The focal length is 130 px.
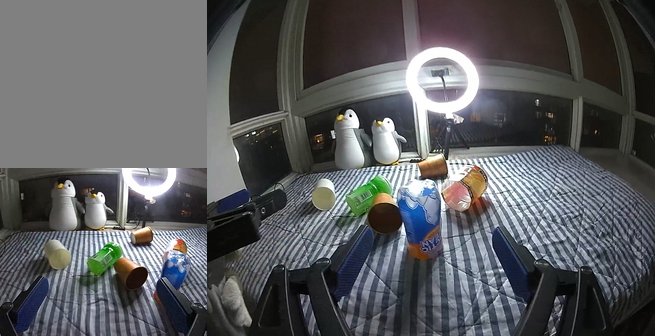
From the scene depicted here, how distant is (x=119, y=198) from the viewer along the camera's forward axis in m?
0.748

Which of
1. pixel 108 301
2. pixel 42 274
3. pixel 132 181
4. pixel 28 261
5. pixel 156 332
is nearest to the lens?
pixel 156 332

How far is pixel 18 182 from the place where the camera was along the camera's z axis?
2.165 ft

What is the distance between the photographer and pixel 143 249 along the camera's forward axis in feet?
1.803

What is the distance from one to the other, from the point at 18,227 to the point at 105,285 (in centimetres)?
74.9

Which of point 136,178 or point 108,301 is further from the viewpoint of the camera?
point 136,178

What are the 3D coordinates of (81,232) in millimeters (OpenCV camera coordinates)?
(-113, -99, 678)

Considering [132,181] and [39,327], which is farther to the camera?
[132,181]

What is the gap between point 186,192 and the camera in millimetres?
748

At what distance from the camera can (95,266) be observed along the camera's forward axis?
15.83 inches

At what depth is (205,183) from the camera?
65.4 cm

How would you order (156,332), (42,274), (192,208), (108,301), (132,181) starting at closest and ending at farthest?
1. (156,332)
2. (108,301)
3. (42,274)
4. (132,181)
5. (192,208)

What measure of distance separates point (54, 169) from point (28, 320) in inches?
30.09

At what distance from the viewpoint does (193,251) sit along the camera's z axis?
52.5 cm

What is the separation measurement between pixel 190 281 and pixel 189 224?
0.693 metres

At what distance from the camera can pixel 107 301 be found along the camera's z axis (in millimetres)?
324

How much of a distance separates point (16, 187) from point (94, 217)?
57.6 cm

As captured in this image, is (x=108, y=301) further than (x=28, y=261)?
No

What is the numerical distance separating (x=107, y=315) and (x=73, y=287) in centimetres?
13.1

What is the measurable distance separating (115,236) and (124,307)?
404 millimetres

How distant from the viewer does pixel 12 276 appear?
370 mm

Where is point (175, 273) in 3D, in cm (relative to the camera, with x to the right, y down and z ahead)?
(15.8, 5.1, 26.0)

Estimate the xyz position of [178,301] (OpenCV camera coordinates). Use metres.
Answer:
(0.052, 0.036, 0.079)
